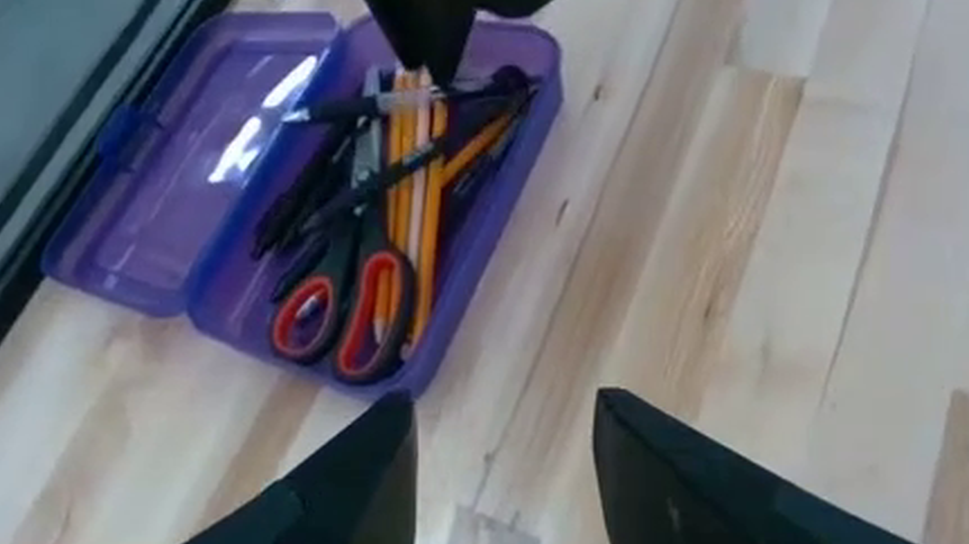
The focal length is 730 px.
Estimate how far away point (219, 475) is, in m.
0.364
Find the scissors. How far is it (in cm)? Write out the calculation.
Position in the image: (333, 291)
Edge pixels: (331, 359), (382, 191)
Span in the image = √((382 - 331)² + (359 - 191)²) = 176 px
True span ≈ 9.2 cm
Depth = focal length · true span / span in the image = 730 · 9.2 / 176 = 38.2 cm
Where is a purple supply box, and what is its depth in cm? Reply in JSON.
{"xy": [203, 156], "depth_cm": 46.9}
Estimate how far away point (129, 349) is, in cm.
41.9
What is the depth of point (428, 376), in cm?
34.1
